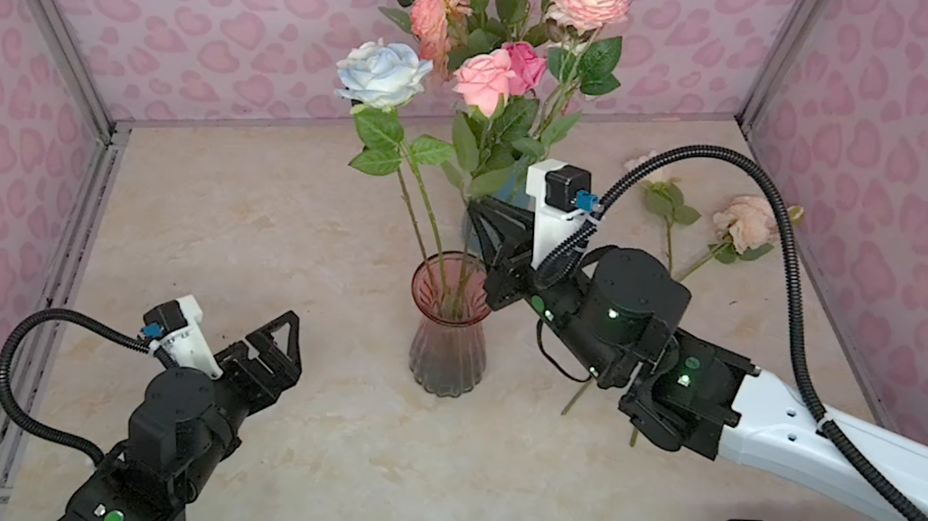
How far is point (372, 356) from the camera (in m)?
0.950
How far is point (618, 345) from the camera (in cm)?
52.7
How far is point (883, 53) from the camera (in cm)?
94.9
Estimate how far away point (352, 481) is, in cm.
84.3
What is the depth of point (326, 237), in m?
1.080
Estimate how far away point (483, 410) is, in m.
0.899
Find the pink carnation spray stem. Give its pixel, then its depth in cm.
(433, 14), 76.3 cm
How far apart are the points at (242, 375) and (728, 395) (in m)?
0.431
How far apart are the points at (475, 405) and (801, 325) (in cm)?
46.6
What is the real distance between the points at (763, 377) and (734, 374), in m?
0.021
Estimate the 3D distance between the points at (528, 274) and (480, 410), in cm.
36.9
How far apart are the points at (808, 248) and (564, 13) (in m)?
0.750
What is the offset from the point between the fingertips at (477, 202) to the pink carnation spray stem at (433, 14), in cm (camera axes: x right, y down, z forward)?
-3.9, -20.9, 8.3
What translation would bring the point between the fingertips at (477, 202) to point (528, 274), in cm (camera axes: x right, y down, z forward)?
3.5, 6.1, -7.7
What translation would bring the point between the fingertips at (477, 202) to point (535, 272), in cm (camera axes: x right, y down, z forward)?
4.1, 5.9, -8.1
